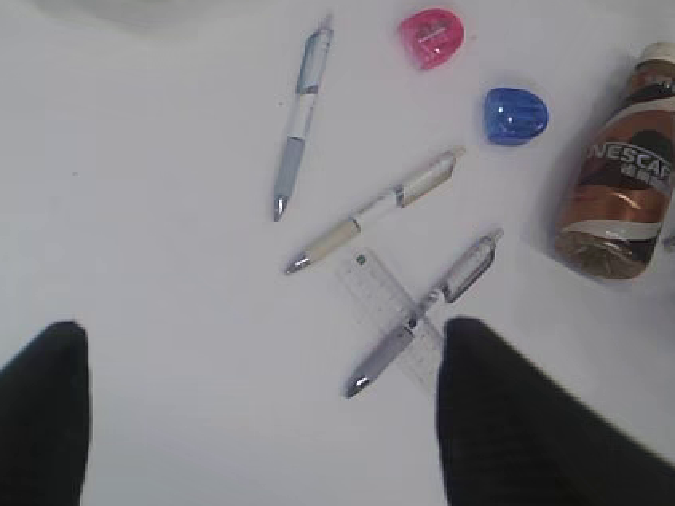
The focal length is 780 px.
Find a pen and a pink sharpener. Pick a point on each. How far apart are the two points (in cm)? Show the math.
Pen: pixel (438, 171), depth ≈ 51.2 cm
Pink sharpener: pixel (431, 35), depth ≈ 53.1 cm
Offset in the image plane ≈ 9.2 cm
Depth offset = 53.1 - 51.2 = 1.9 cm
Total distance = √(offset in the image plane² + depth offset²) = √(9.2² + 1.9²) = 9.4 cm
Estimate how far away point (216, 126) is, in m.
0.509
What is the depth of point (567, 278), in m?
0.513
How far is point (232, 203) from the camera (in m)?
0.496
